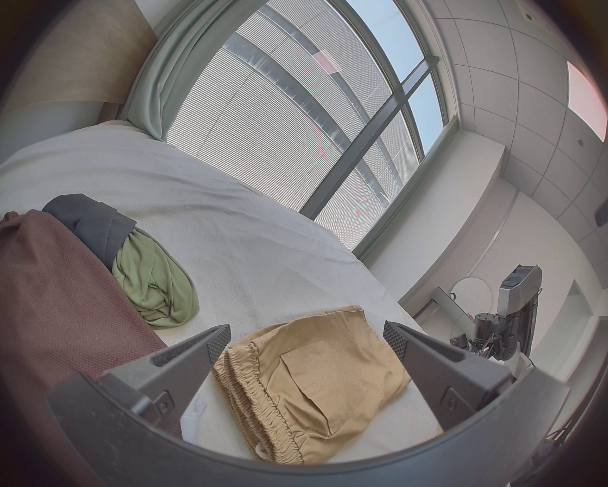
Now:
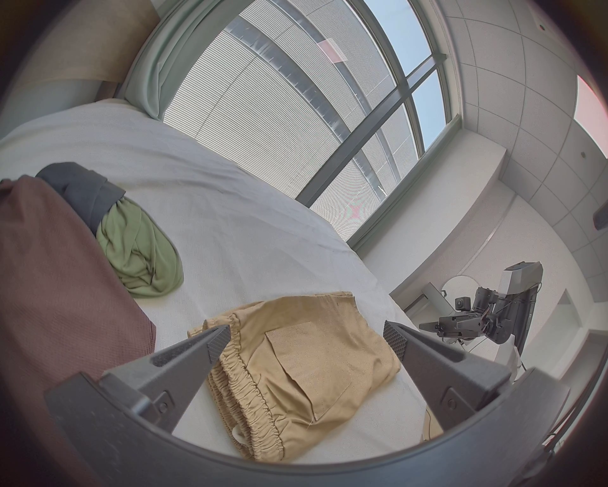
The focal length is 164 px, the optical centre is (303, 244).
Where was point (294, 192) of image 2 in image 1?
[298, 204]
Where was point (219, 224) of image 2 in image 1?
[228, 247]
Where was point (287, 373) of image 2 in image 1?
[303, 393]
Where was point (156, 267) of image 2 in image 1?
[174, 299]
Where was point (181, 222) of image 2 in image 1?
[192, 248]
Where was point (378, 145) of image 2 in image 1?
[378, 152]
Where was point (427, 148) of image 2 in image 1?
[426, 152]
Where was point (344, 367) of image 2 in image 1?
[356, 382]
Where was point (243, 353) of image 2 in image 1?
[262, 377]
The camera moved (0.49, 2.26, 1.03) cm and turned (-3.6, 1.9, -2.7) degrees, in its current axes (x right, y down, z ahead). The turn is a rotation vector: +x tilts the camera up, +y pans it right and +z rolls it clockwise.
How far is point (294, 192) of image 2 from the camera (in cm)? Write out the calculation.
Match in image 1: (298, 204)
Lens distortion: small
With the camera's turn undone = (298, 204) rotated by (3.6, -1.9, 2.7) degrees = (295, 193)
Shift in x = 295 - 294 = 1 px, too small to triangulate
Depth ≈ 149.6 cm
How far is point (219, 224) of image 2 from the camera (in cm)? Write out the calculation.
Match in image 1: (228, 247)
Lens distortion: too large to triangulate
Depth ≈ 34.6 cm
